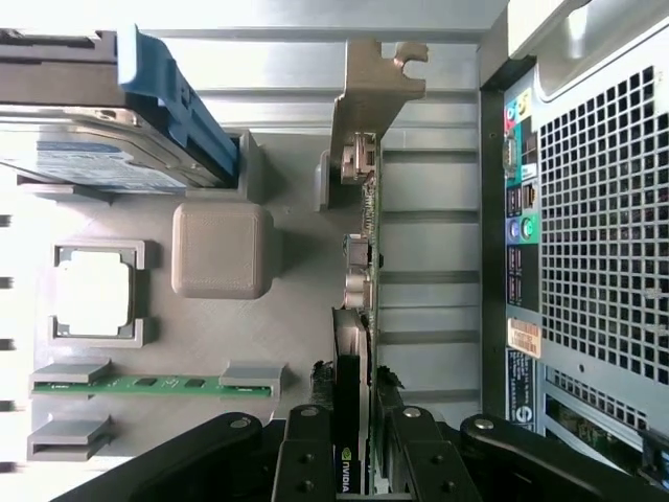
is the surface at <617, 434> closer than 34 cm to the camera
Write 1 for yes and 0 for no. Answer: 1
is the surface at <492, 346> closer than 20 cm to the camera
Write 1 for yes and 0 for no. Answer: 0
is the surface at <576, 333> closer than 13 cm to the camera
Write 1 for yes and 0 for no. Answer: 0
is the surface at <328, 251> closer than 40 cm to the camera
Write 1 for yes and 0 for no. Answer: 1
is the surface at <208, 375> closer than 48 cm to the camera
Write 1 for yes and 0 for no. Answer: 1
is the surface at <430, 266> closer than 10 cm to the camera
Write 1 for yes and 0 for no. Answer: 0
